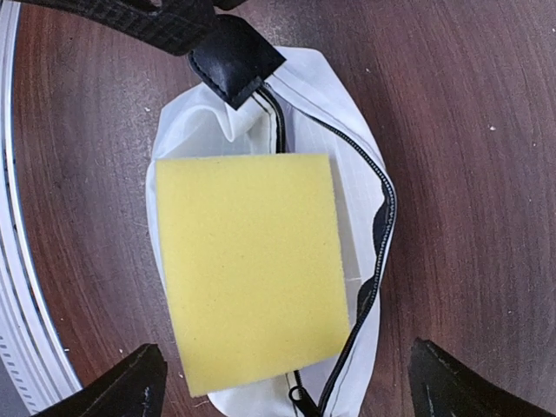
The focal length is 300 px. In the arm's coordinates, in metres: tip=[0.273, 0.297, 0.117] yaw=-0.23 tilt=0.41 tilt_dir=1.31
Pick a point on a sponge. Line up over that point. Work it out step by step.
Sponge: at (249, 241)
Going straight down, the gripper lands at: (286, 349)
Offset right in the picture ≈ -0.012 m
Offset up in the picture ≈ 0.043 m
Picture right, in the arm's axes = (cos(yaw), sin(yaw)) = (cos(-0.23), sin(-0.23)) = (0.974, -0.228)
Picture up, in the arm's axes = (-sin(yaw), cos(yaw)) = (0.228, 0.974)
Move = offset right * picture right + offset up * picture up = -0.012 * (0.974, -0.228) + 0.043 * (0.228, 0.974) = (-0.002, 0.045) m
Target = tip + move = (0.273, 0.297) + (-0.002, 0.045) = (0.271, 0.342) m
Length of the move = sqrt((-0.002)^2 + 0.045^2) = 0.045 m
Lined up to begin with (within 0.02 m)? 0.045 >= 0.02, so no
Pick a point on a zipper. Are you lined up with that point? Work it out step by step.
Zipper: at (300, 397)
Going straight down, the gripper lands at: (286, 349)
Offset right in the picture ≈ 0.006 m
Offset up in the picture ≈ -0.028 m
Picture right, in the arm's axes = (cos(yaw), sin(yaw)) = (cos(-0.23), sin(-0.23)) = (0.974, -0.228)
Picture up, in the arm's axes = (-sin(yaw), cos(yaw)) = (0.228, 0.974)
Move = offset right * picture right + offset up * picture up = 0.006 * (0.974, -0.228) + (-0.028) * (0.228, 0.974) = (-0.001, -0.029) m
Target = tip + move = (0.273, 0.297) + (-0.001, -0.029) = (0.272, 0.268) m
Length of the move = sqrt((-0.001)^2 + (-0.029)^2) = 0.029 m
Lined up (within 0.02 m)? 0.029 >= 0.02, so no
